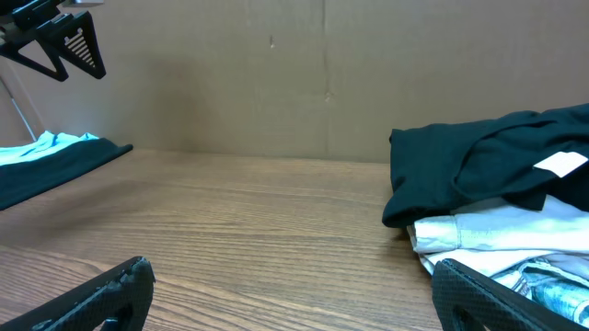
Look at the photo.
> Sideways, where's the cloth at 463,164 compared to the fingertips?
For the cloth at 463,164: 19.0cm to the right.
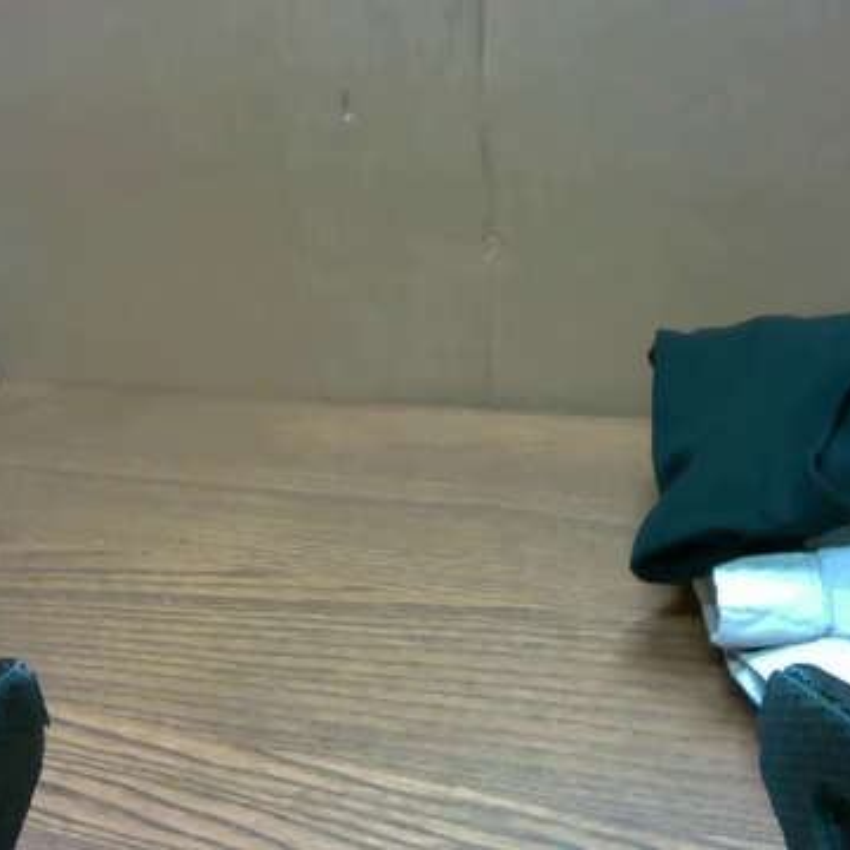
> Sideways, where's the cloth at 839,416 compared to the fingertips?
For the cloth at 839,416: 19.0cm to the right.
